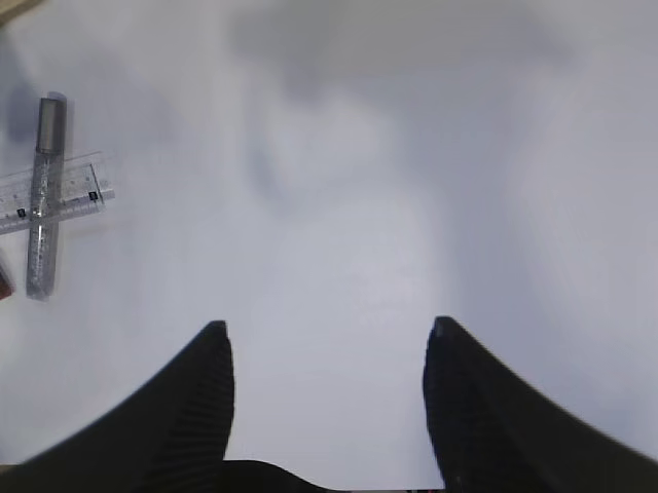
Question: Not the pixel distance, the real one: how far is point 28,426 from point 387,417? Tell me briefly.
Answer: roughly 10.0 inches

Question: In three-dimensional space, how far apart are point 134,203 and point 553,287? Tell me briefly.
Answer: Just about 10.2 inches.

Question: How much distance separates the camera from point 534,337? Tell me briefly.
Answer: It's 12.0 inches away.

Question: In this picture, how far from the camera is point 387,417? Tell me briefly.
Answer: The camera is 12.8 inches from point 387,417.

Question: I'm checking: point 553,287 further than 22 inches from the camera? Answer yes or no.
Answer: no

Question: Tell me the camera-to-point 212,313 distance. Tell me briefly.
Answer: Point 212,313 sits about 12.8 inches away.

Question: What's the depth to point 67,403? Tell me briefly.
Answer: Close to 13.9 inches.

